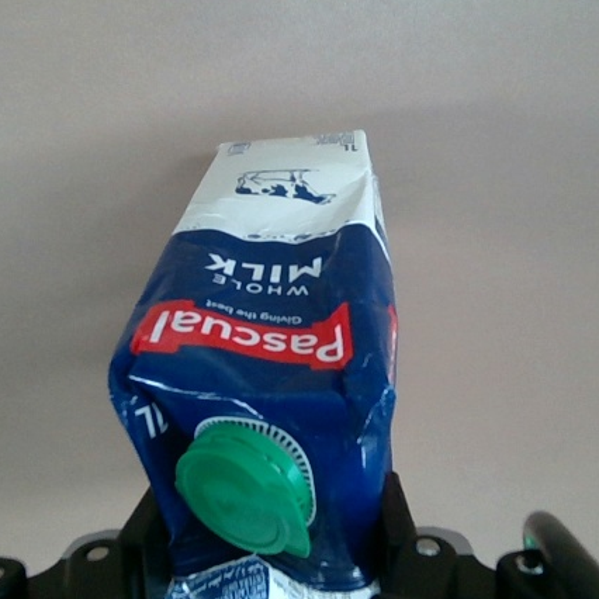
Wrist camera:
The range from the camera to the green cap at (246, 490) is 5 inches.
